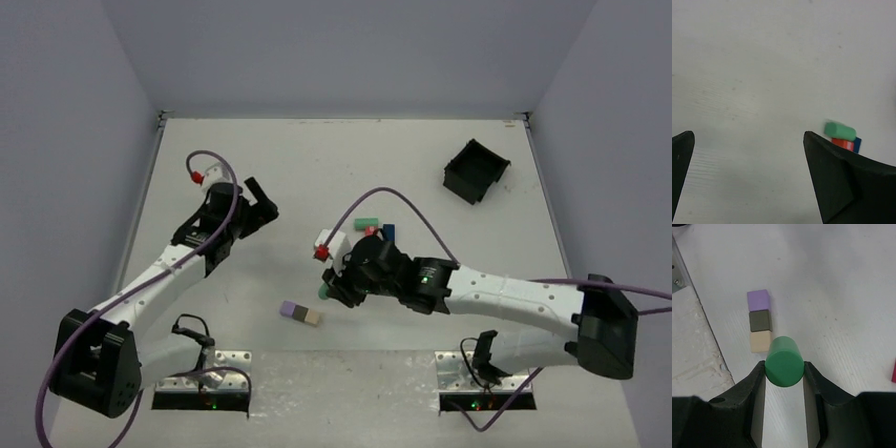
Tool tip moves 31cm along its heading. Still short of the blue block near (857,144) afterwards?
No.
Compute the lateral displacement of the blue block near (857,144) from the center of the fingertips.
Right 22.8cm.
